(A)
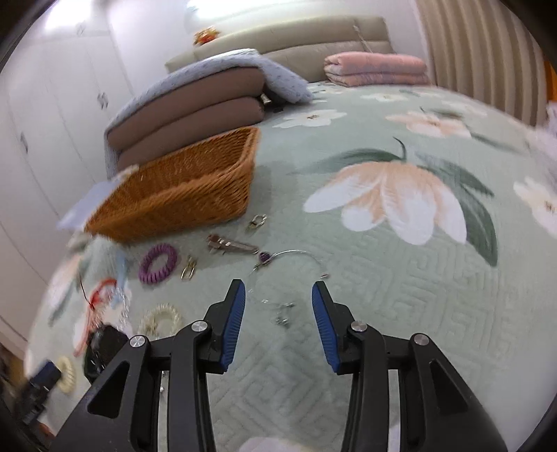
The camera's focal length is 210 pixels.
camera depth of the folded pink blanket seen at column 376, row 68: 33.3 inches
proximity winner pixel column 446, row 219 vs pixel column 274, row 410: pixel column 274, row 410
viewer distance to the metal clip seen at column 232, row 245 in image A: 8.2 inches
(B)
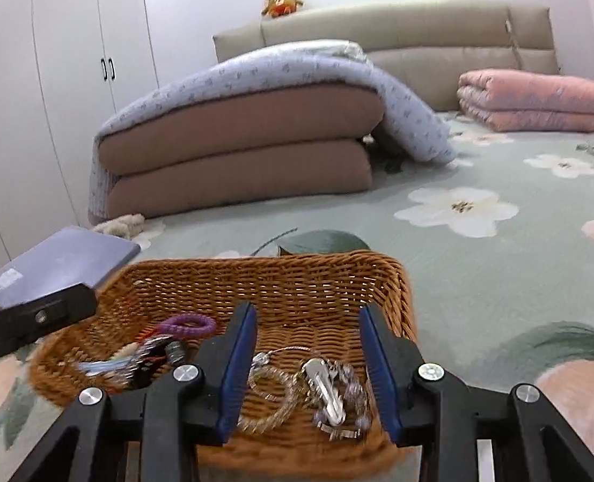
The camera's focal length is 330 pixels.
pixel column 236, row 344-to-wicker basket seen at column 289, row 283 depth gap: 7.6 inches
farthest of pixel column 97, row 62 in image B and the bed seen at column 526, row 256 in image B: pixel column 97, row 62 in image B
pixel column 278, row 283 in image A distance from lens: 6.5 inches
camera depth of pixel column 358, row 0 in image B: 56.5 inches
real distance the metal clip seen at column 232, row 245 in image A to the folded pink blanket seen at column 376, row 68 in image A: 50.5 inches
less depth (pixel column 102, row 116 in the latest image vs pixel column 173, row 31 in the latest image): pixel column 102, row 116 in the latest image
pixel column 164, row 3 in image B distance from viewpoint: 63.0 inches
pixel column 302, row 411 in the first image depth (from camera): 3.6 inches
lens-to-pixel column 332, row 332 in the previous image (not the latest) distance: 3.0 inches
